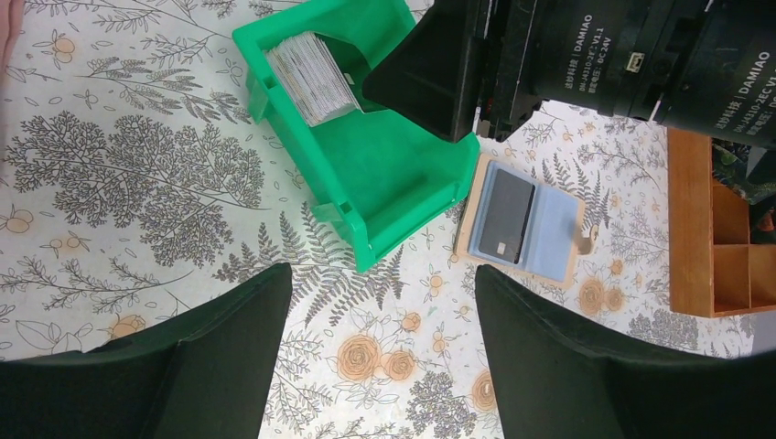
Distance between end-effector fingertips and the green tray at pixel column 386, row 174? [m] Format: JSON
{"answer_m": 0.209}

